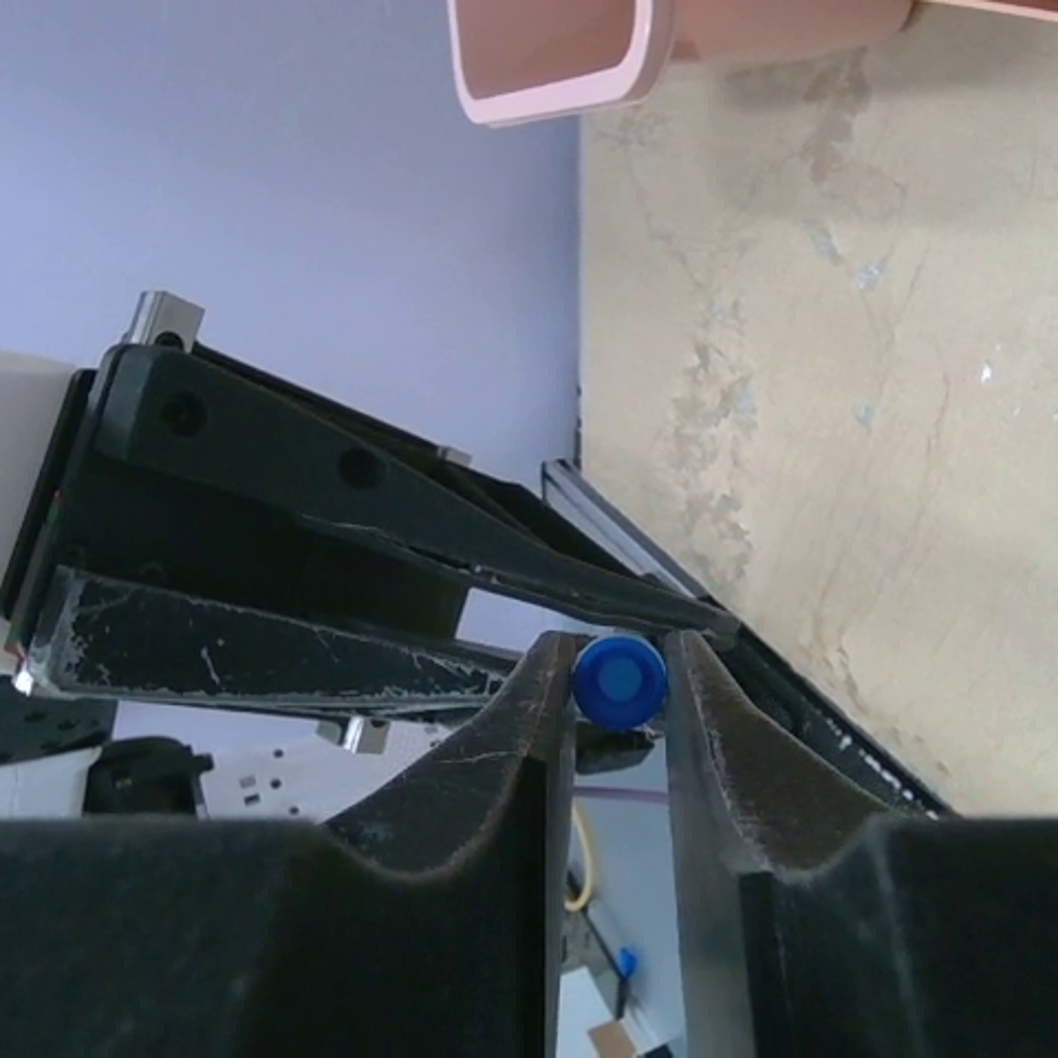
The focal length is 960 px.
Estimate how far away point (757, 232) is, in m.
0.541
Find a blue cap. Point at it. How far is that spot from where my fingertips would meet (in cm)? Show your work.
Where the fingertips would meet: at (620, 642), depth ≈ 15.0 cm
Blue cap: at (622, 666), depth ≈ 13.0 cm
Forward = object depth - fingertip depth = 13.0 - 15.0 = -2.0 cm
Right of the fingertips ≈ 0.1 cm
Down from the fingertips ≈ 0.1 cm
Total distance = √(forward² + right² + down²) = √((-2.0)² + 0.1² + 0.1²) = 2.0 cm
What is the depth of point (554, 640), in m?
0.135
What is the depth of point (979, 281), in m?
0.409
